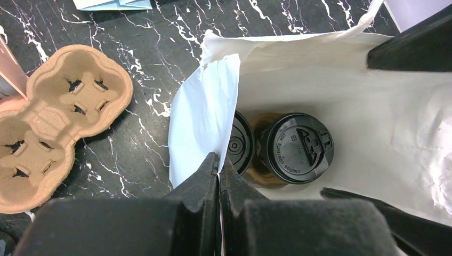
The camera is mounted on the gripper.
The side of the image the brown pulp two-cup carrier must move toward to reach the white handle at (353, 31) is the right.
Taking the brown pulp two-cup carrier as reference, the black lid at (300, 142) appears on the right side in the photo.
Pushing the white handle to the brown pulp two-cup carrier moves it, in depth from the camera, farther
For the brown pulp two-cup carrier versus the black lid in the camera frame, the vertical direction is up.
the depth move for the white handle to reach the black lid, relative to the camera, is farther
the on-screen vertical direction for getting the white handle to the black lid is down
